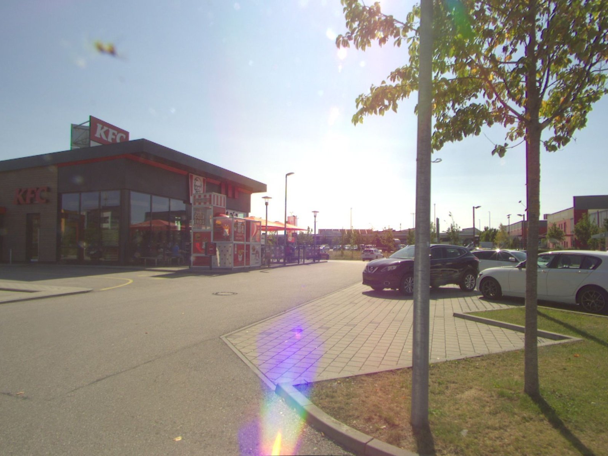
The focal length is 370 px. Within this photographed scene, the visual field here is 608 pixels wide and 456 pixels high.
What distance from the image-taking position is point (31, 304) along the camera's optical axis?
28.1 ft

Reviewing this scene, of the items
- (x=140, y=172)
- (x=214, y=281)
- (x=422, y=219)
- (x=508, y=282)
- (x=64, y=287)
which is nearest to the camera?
(x=422, y=219)

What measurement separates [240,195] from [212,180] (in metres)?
4.32

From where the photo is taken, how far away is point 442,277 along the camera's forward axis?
39.4 feet

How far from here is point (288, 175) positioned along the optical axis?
25.0 metres

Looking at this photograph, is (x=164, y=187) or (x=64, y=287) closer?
(x=64, y=287)

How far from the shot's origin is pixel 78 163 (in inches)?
860

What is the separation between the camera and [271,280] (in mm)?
15498

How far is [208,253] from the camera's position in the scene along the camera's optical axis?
1781 cm

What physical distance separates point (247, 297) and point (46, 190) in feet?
61.6

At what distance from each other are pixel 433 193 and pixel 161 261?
20.1 metres

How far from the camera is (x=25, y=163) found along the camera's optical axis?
2302 centimetres

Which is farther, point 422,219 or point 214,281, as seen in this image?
point 214,281

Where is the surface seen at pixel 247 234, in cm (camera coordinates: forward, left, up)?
(1973, 298, -32)

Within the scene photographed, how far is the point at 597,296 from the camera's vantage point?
8.44 m

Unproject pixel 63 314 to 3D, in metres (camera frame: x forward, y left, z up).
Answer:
(7.58, 4.87, -1.68)

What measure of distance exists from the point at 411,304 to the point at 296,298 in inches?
126

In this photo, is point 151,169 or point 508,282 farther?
point 151,169

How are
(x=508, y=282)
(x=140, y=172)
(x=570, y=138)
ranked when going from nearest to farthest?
(x=570, y=138) < (x=508, y=282) < (x=140, y=172)

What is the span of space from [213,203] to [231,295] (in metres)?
9.01

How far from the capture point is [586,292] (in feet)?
28.1

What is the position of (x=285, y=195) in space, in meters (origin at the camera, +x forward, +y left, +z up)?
(24.87, 1.21, 2.04)

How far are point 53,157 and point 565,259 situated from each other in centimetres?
2549
